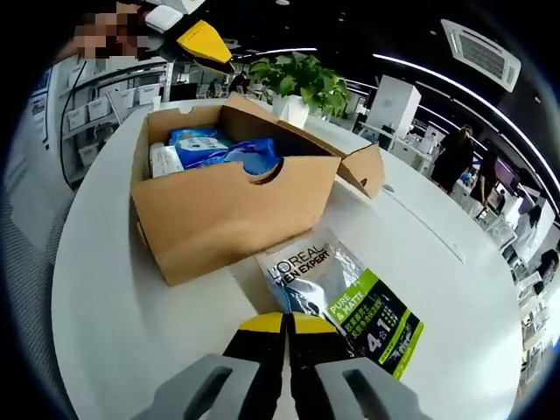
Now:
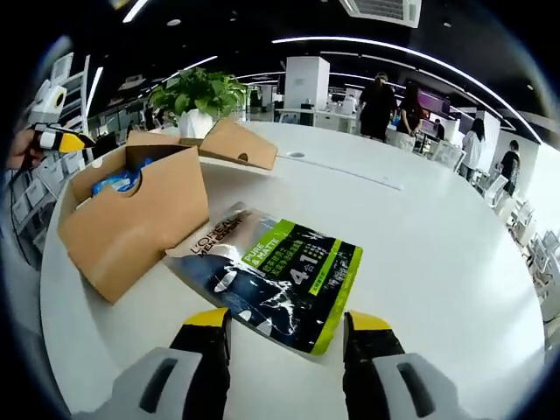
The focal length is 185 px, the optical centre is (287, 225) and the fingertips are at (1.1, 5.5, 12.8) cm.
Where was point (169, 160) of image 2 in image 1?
[313, 162]
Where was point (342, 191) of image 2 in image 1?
[421, 249]
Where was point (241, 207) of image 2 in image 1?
[329, 236]
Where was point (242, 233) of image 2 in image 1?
[330, 273]
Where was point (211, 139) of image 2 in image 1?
[354, 157]
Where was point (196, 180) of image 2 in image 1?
[322, 193]
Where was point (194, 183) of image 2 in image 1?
[319, 195]
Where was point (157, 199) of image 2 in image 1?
[279, 198]
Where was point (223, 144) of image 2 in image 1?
[358, 165]
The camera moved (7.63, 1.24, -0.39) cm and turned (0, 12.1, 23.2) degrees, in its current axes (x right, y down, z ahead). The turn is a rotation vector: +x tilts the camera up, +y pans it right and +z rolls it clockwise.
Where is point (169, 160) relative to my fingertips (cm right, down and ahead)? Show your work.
Same point in image 1: (313, 162)
Lens distortion: too large to triangulate
Estimated depth ≈ 13.2 cm
Right of the camera ≈ -10.4 cm
Down from the camera ≈ -5.7 cm
Offset = (right, down, depth) - fingertips = (-10.4, -5.7, 13.2) - (1.1, 5.5, 12.8) = (-11.5, -11.2, 0.4) cm
Is that point where the fingertips would close? no
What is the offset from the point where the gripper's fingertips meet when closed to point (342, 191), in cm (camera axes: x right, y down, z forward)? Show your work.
Same point in image 1: (421, 249)
Lens distortion: too large to triangulate
Estimated depth ≈ 28.7 cm
Right of the camera ≈ 9.0 cm
Down from the camera ≈ -5.5 cm
Offset = (right, down, depth) - fingertips = (9.0, -5.5, 28.7) - (1.1, 5.5, 12.8) = (7.9, -11.0, 15.9) cm
Is that point where the fingertips would close? no
